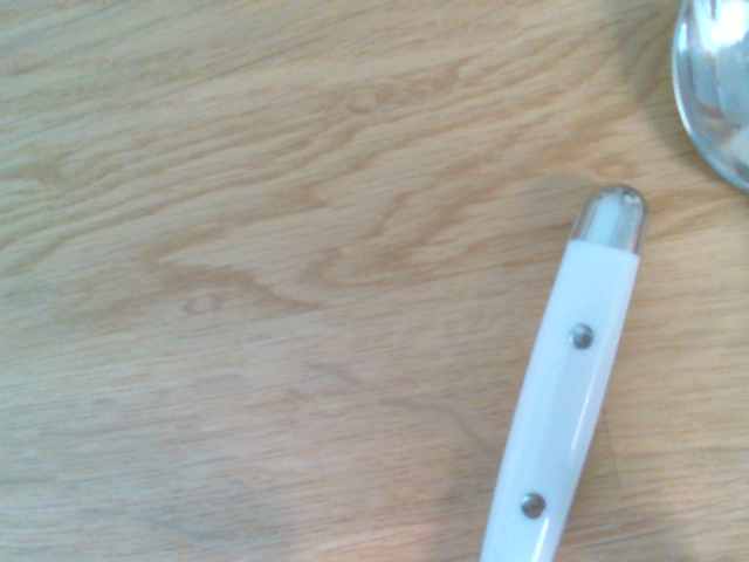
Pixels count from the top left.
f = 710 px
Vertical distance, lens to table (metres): 0.16
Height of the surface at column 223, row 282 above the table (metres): 0.00
